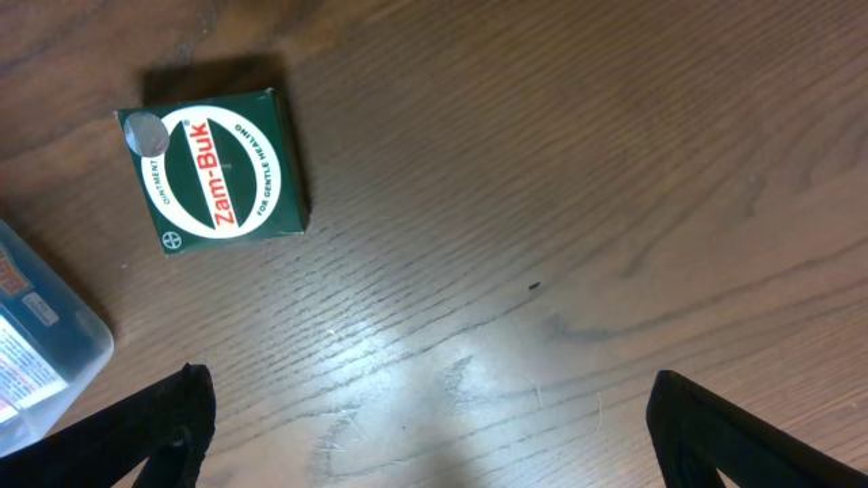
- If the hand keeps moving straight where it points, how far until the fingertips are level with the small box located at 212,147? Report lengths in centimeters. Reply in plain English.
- The axial distance from the jaws to the small box located at 212,147 is 10.4 cm.
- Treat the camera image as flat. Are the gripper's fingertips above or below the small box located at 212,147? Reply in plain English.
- In the camera image, the gripper's fingertips are below the small box located at 212,147.
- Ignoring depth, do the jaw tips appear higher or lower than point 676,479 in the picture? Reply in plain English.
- The jaw tips are higher in the picture.
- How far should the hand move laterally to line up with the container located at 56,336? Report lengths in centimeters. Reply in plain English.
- The lateral move that lines the hand up with the container located at 56,336 is 17.3 cm left.
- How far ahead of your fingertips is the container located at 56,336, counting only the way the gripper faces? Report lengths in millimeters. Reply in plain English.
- The forward offset of the container located at 56,336 from the gripper's fingertips along the tool axis is 92 mm.
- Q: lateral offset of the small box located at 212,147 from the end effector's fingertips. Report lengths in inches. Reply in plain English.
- Compared with the fingertips, the small box located at 212,147 sits off to the side by 3.5 in left.
